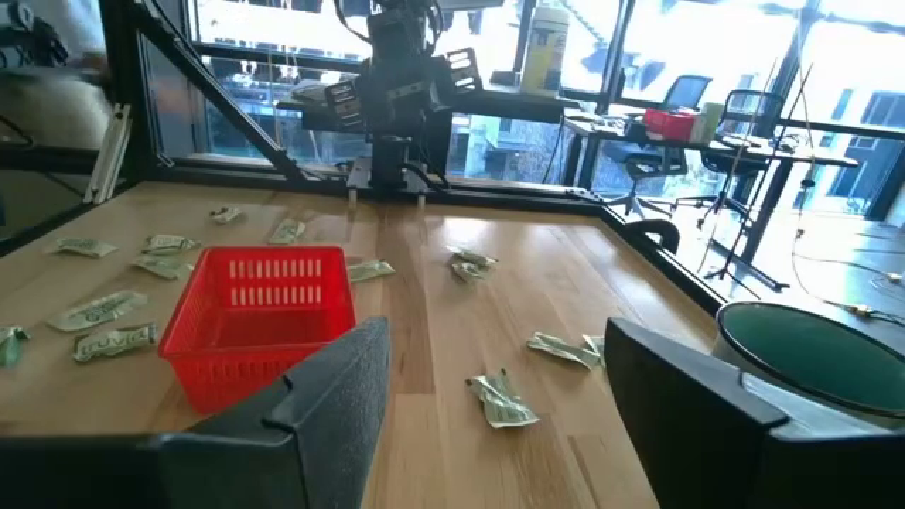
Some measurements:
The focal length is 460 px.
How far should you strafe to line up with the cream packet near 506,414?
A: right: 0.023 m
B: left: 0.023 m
A
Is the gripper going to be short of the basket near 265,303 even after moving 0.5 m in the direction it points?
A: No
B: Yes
A
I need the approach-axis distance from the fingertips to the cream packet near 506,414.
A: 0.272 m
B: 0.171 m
B
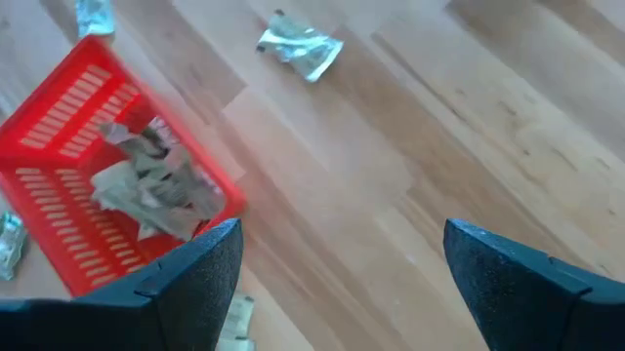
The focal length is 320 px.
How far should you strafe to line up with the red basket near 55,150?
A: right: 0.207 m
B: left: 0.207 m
B
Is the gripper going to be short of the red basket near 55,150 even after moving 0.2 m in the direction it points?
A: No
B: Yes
A
